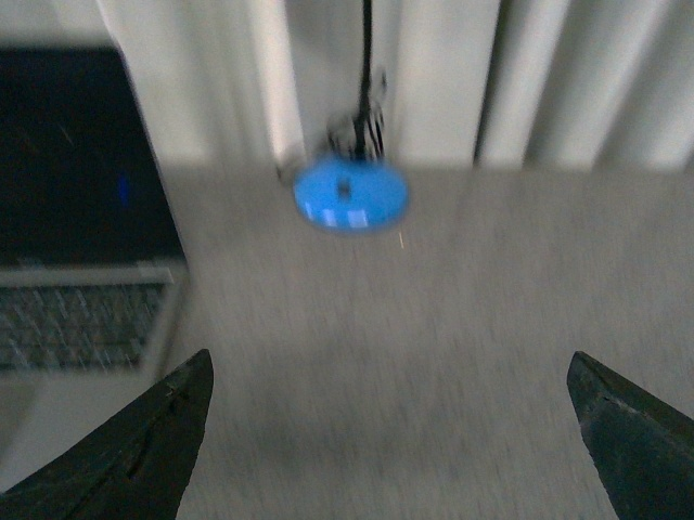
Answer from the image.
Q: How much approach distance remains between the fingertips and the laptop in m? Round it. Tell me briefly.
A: 0.28m more.
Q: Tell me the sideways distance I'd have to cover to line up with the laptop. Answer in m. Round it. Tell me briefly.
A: About 0.26m left, I think.
